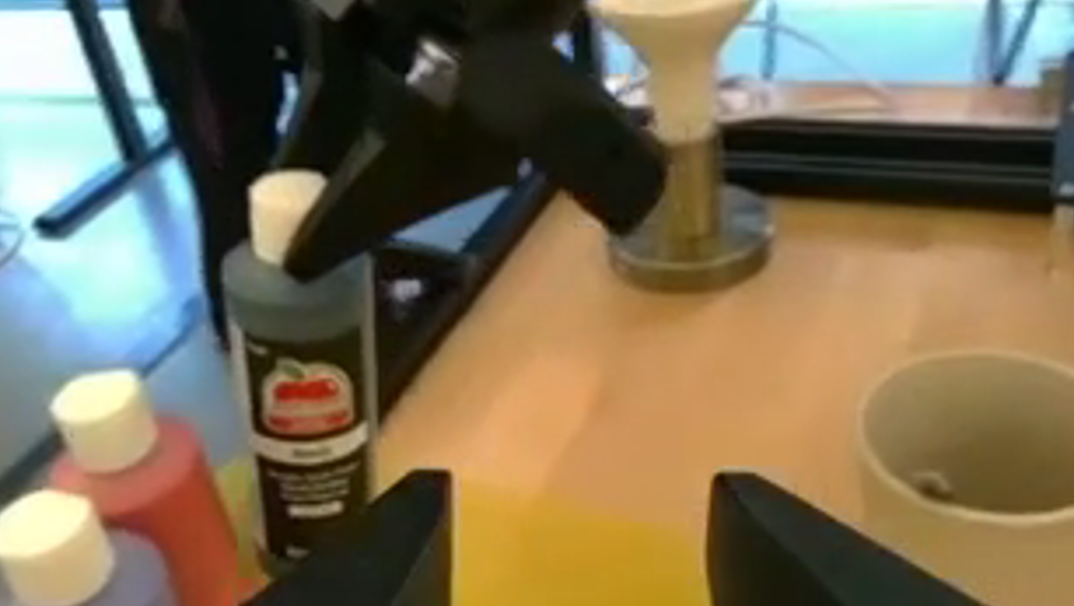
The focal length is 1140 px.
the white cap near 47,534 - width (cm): 2.7
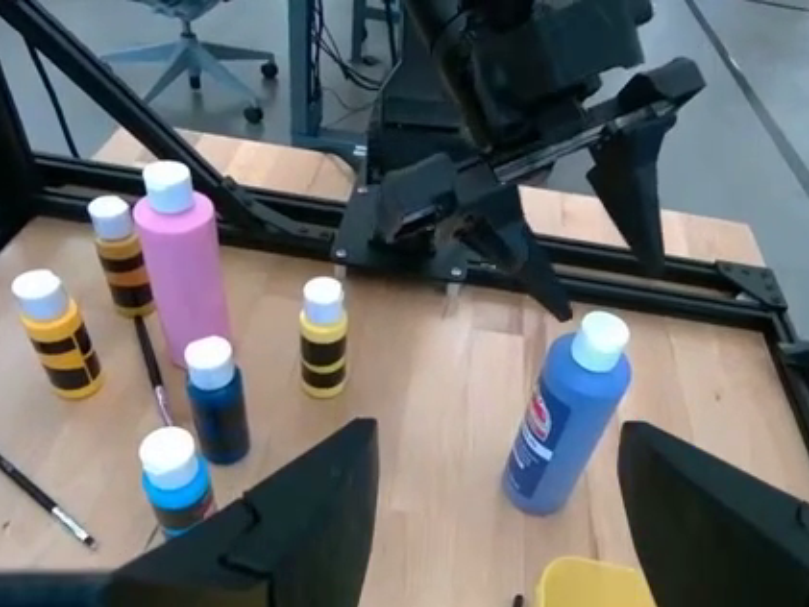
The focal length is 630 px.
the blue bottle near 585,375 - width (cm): 4.5
